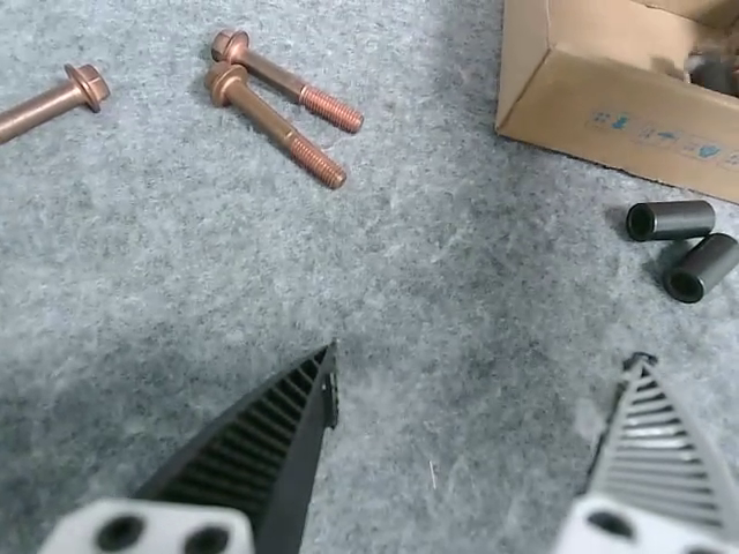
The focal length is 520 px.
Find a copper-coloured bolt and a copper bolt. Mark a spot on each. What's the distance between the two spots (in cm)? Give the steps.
Copper-coloured bolt: at (226, 85), depth ≈ 22.6 cm
Copper bolt: at (229, 46), depth ≈ 23.3 cm
Difference in the image plane ≈ 2.0 cm
Depth difference = 23.3 − 22.6 = 0.7 cm
Straight-line distance = √(difference in the image plane² + depth difference²) = √(2.0² + 0.7²) = 2.1 cm
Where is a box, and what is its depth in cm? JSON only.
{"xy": [594, 89], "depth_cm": 22.1}
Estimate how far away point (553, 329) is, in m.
0.213
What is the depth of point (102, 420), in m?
0.168
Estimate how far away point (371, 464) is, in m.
0.177
